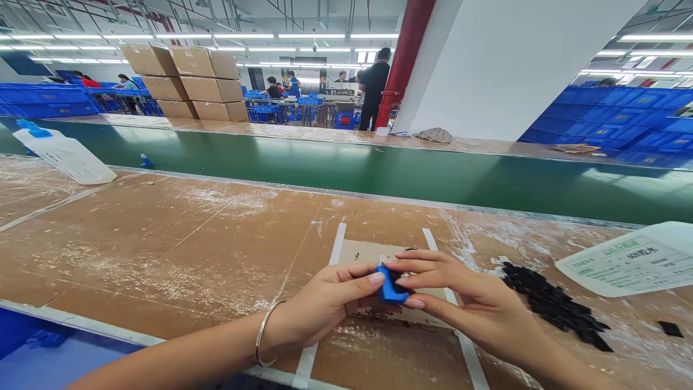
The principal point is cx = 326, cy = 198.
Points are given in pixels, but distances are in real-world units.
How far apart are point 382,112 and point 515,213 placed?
1820mm

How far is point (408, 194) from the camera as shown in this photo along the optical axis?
145.9 centimetres

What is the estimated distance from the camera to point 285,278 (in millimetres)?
270

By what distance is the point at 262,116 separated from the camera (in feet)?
13.012

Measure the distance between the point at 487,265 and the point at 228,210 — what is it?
0.541 metres

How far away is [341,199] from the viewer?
0.457 meters

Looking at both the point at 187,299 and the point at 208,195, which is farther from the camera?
the point at 208,195

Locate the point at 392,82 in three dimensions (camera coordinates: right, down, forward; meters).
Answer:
(0.580, -1.366, 1.531)

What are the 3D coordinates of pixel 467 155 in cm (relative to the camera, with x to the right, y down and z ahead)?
(93.4, -37.6, 114.3)

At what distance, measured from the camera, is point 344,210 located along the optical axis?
0.417m

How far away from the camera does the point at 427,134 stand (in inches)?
43.69

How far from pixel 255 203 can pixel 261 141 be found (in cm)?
213.2

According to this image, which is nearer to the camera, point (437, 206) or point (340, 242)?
point (340, 242)

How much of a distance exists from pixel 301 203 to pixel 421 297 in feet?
1.106

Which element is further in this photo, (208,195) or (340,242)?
(208,195)

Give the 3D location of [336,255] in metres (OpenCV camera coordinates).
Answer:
(0.018, 0.134, 0.308)

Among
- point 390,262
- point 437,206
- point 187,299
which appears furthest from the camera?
point 437,206

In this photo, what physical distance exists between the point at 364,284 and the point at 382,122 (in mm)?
2145

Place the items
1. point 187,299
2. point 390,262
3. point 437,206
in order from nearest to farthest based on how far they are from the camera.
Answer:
point 390,262, point 187,299, point 437,206

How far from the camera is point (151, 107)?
191.60 inches

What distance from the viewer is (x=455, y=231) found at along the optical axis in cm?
37.1

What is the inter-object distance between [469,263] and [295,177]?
1.827m

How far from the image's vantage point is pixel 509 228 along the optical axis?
390 mm
